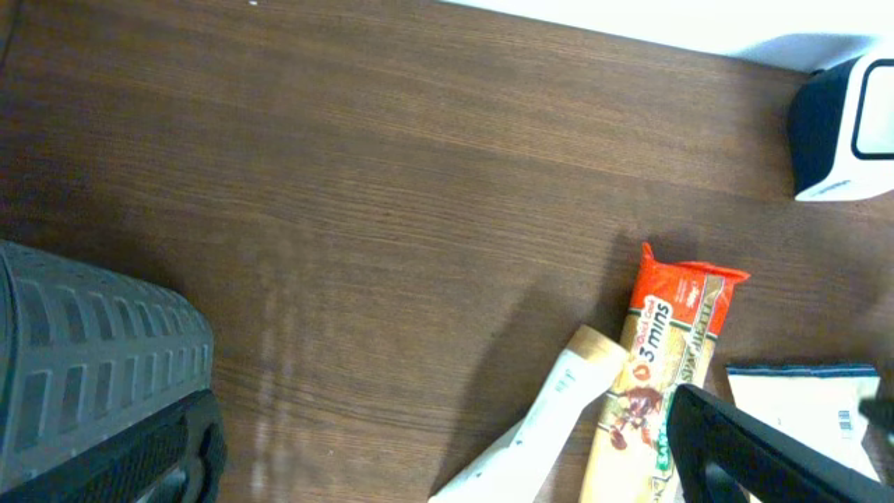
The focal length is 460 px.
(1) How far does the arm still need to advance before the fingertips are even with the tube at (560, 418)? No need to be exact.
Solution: Approx. 22 cm.
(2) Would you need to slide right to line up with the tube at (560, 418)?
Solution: Yes.
